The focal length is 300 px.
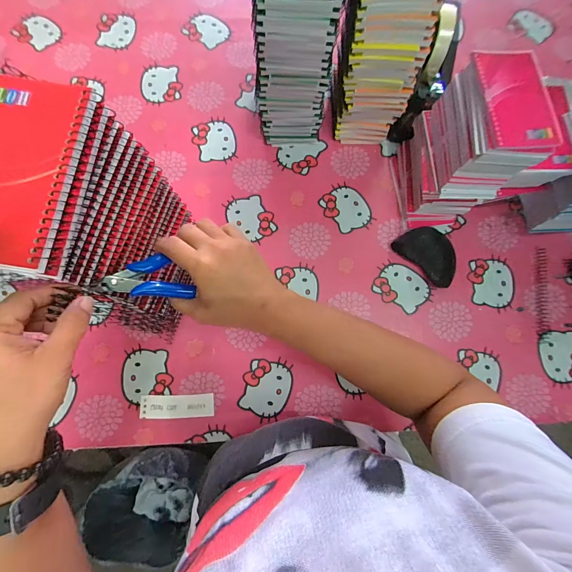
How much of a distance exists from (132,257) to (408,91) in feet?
1.406

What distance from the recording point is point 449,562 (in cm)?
16.6

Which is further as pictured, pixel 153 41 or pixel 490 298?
pixel 153 41

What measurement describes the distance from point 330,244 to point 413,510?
36.3 cm

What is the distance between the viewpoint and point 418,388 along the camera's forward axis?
11.48 inches

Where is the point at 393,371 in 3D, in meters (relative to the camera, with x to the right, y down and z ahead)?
(0.108, 0.086, 0.298)

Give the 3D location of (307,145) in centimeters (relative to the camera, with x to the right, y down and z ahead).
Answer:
(3.8, -24.9, 52.2)

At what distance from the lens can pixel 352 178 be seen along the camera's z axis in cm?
51.3

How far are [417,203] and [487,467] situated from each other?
0.369m

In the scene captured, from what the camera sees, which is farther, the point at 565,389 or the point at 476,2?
the point at 476,2

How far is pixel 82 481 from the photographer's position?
1043mm

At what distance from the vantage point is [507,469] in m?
0.203

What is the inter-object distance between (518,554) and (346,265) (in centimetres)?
37.1

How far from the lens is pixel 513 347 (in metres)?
0.463

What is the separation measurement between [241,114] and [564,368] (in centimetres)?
67.7

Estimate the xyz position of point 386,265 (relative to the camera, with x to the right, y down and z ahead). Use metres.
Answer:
(0.164, -0.033, 0.482)

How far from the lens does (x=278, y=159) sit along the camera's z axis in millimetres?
515

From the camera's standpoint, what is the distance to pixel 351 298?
473mm

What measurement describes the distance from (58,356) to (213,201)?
353 millimetres

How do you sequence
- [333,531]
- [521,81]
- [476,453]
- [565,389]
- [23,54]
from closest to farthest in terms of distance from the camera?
1. [333,531]
2. [476,453]
3. [521,81]
4. [565,389]
5. [23,54]

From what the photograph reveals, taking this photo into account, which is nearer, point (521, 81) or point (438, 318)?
point (521, 81)

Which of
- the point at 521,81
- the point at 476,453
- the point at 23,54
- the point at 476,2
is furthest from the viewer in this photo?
the point at 476,2

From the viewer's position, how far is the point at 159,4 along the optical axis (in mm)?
574
